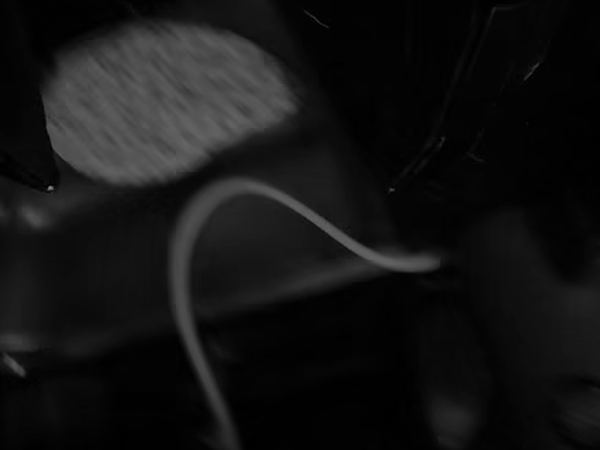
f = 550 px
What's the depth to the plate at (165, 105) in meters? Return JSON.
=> {"result_m": 0.548}
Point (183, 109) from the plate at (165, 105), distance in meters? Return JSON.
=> {"result_m": 0.019}
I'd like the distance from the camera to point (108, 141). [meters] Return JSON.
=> {"result_m": 0.565}
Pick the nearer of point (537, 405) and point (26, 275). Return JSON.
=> {"result": "point (537, 405)"}
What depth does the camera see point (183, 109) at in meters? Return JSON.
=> {"result_m": 0.556}
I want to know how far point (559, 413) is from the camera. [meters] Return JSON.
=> {"result_m": 0.353}
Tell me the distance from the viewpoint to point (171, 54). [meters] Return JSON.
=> {"result_m": 0.501}
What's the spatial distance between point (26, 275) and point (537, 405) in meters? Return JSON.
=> {"result_m": 0.560}
